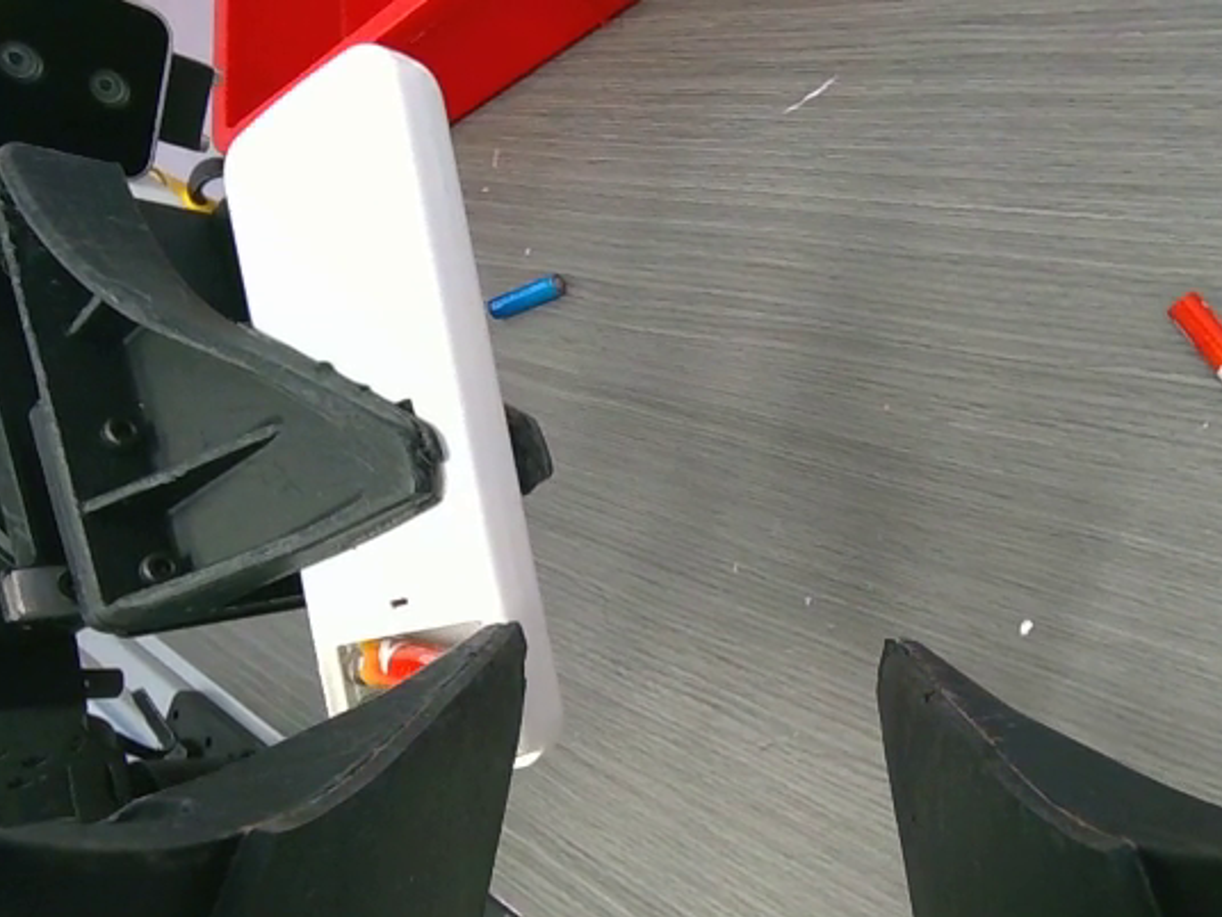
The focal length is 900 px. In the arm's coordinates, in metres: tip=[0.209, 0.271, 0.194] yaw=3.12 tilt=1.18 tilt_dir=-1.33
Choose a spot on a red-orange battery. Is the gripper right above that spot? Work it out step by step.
Red-orange battery: at (1216, 343)
Going straight down, the gripper lands at: (992, 703)
Error right in the picture ≈ 0.078 m
Error up in the picture ≈ 0.105 m
Picture right, in the arm's axes = (cos(yaw), sin(yaw)) = (cos(3.12), sin(3.12)) = (-1.000, 0.022)
Picture up, in the arm's axes = (-sin(yaw), cos(yaw)) = (-0.022, -1.000)
Move = error right * picture right + error up * picture up = 0.078 * (-1.000, 0.022) + 0.105 * (-0.022, -1.000) = (-0.080, -0.103) m
Target = tip + move = (0.209, 0.271) + (-0.080, -0.103) = (0.129, 0.168) m
Length of the move = sqrt((-0.080)^2 + (-0.103)^2) = 0.130 m
Lined up (within 0.02 m)? 0.130 >= 0.02, so no
